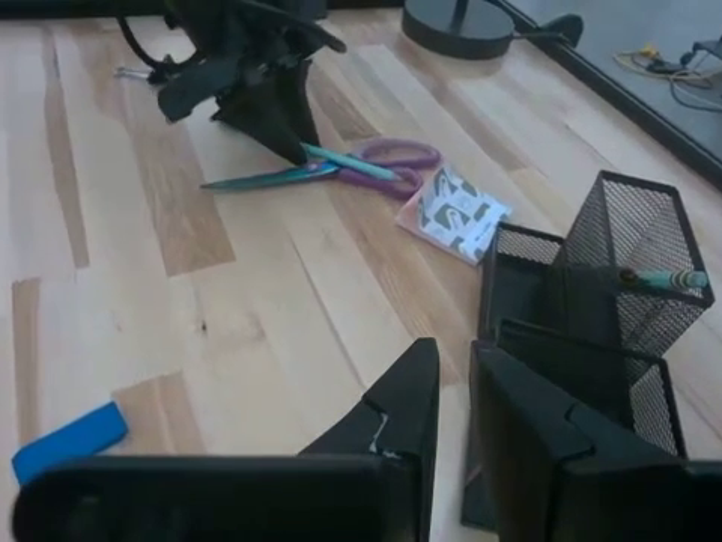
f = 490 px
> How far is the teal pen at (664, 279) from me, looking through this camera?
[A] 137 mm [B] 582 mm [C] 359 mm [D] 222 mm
[D] 222 mm
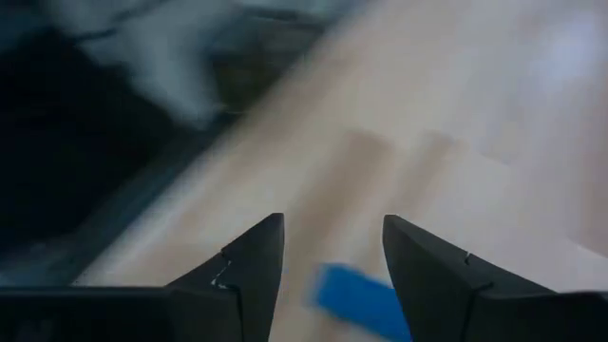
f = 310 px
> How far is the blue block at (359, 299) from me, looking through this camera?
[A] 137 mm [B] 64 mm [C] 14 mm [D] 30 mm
[A] 137 mm
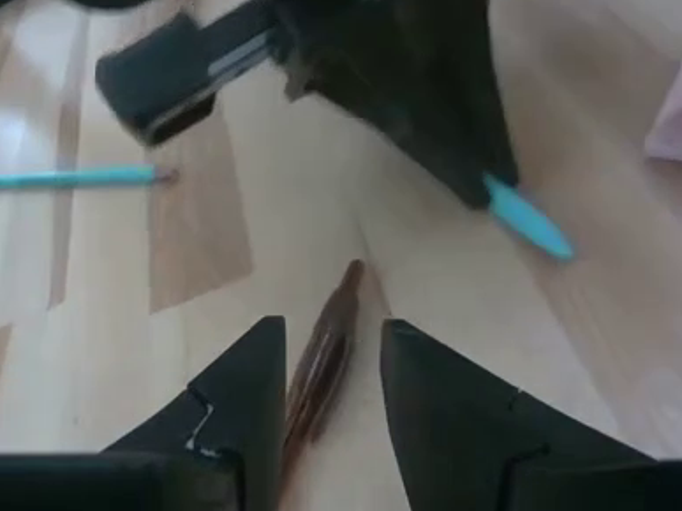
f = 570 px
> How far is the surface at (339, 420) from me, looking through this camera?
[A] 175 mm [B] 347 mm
[A] 175 mm
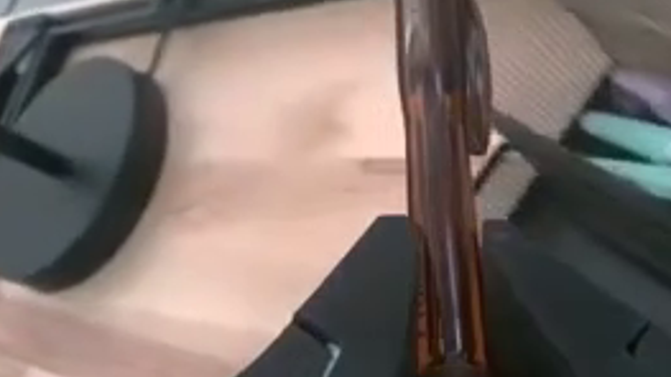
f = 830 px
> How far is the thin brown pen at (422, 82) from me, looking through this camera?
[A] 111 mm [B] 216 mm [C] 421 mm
[A] 111 mm
